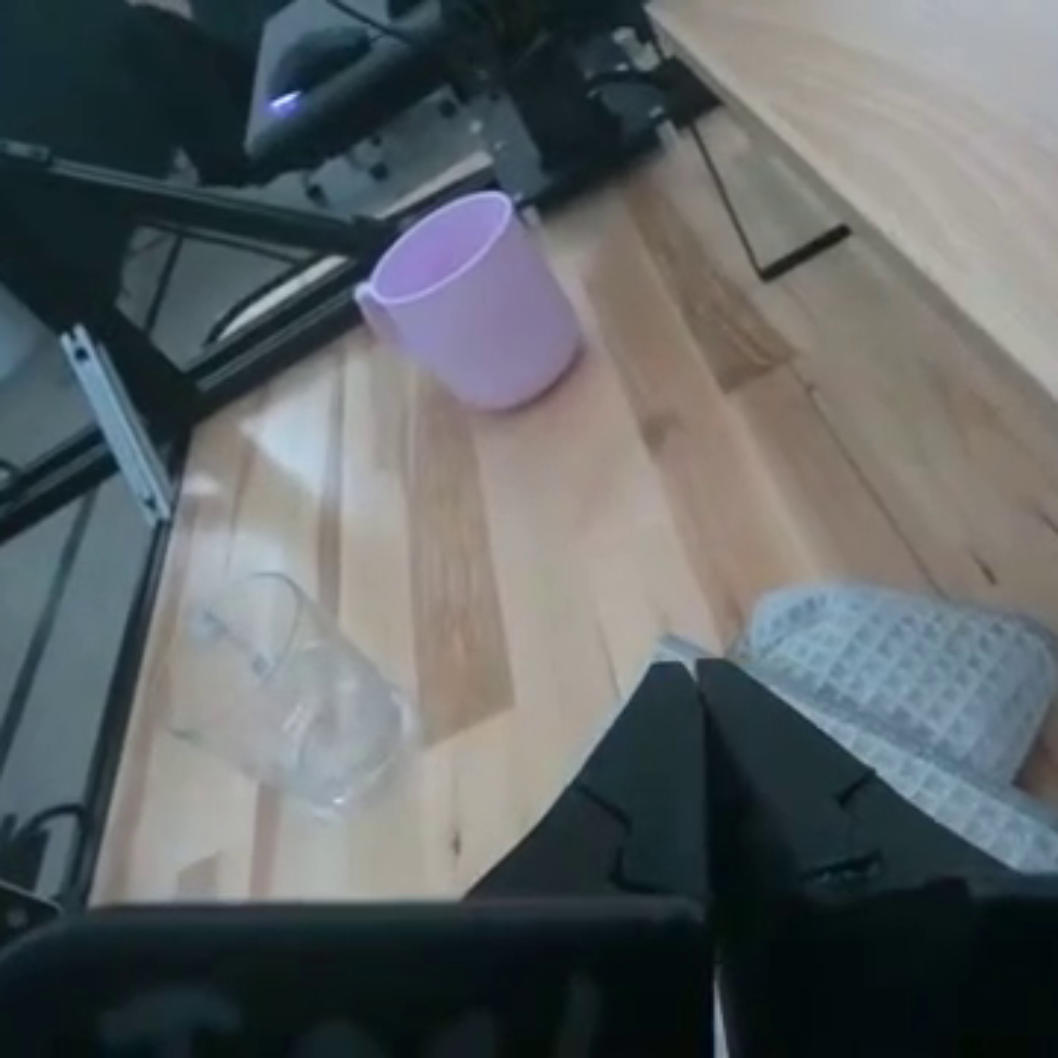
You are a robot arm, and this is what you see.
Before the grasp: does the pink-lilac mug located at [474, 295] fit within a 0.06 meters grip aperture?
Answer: no
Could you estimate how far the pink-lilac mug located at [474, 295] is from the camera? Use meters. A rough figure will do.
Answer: 0.47
